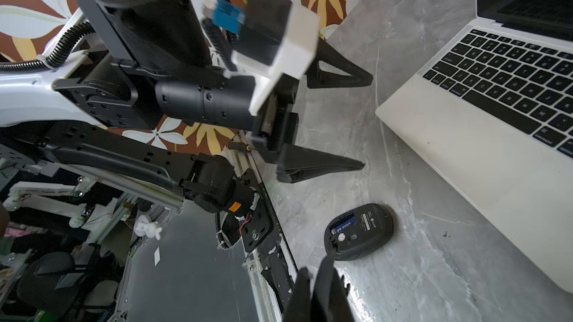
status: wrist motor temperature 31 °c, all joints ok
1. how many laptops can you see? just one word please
one
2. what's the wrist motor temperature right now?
the wrist motor is at 31 °c.
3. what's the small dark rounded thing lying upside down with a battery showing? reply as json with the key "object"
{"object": "computer mouse"}
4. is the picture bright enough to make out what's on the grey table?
yes, the light is good enough to see the things on the table clearly.
